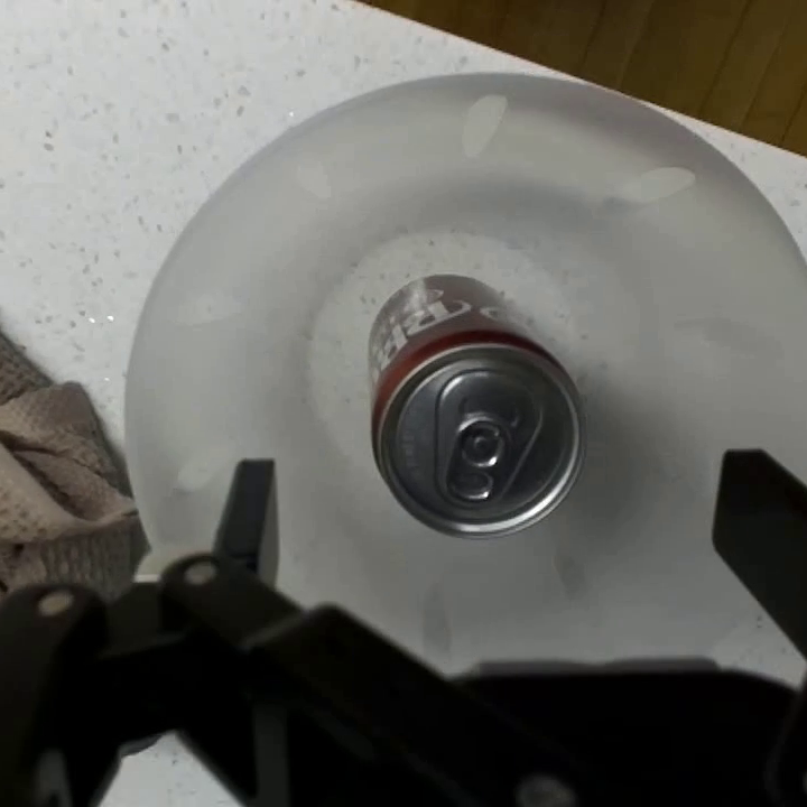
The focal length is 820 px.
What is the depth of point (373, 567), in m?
0.313
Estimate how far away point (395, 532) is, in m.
0.319
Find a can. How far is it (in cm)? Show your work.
Position in the image: (478, 441)
Edges: (372, 411), (578, 399)
Apparent size = sqrt((578 - 372)**2 + (411 - 399)**2) = 206 px
Actual size ~ 5.3 cm
Distance = focal length * actual size / apparent size = 820 * 5.3 / 206 = 21.1 cm
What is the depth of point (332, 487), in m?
0.312
